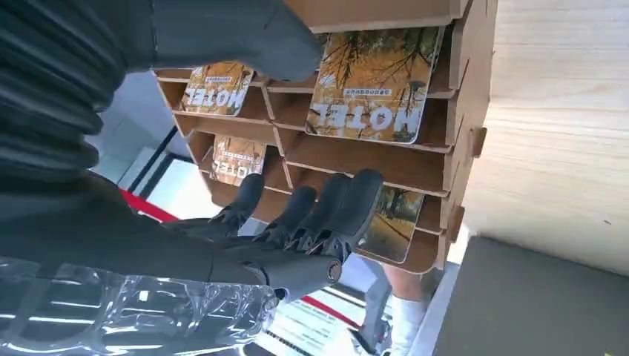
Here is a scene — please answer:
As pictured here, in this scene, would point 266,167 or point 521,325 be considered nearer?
point 266,167

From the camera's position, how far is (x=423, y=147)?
139 mm

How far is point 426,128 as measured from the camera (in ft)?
0.457

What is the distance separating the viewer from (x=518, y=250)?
39.5 centimetres

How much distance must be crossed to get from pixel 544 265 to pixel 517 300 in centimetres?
6.2

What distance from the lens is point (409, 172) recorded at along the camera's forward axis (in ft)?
0.525

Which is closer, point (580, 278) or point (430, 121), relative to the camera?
point (430, 121)

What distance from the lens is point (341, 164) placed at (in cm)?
17.7

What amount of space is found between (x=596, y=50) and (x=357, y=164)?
131 mm

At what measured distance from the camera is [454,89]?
0.393ft

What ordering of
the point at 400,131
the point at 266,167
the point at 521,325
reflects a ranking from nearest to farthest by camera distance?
the point at 400,131
the point at 266,167
the point at 521,325

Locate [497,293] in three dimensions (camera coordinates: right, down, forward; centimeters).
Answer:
(20.7, 12.8, 36.2)

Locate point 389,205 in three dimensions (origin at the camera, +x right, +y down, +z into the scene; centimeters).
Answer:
(4.0, 1.4, 17.5)

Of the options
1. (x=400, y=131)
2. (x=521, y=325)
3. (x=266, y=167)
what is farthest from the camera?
(x=521, y=325)

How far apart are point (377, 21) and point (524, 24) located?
0.319 ft

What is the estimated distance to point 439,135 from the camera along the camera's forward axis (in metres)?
0.136

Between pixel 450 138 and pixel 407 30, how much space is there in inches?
1.89

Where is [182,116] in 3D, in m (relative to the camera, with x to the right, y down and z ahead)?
(-0.098, -0.047, 0.238)

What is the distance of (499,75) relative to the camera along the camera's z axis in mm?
196

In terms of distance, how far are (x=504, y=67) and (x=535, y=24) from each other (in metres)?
0.033

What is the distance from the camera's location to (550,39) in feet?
0.537

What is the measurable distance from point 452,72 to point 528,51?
0.095 m

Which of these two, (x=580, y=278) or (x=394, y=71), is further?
(x=580, y=278)
